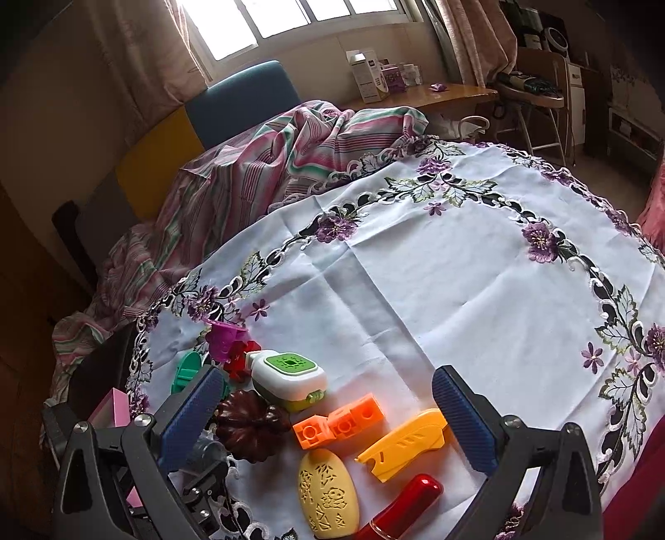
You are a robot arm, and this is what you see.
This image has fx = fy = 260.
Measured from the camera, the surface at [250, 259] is 37.5 cm away.
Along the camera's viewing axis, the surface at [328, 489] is 13.3 cm out.
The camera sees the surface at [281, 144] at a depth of 49.2 cm.
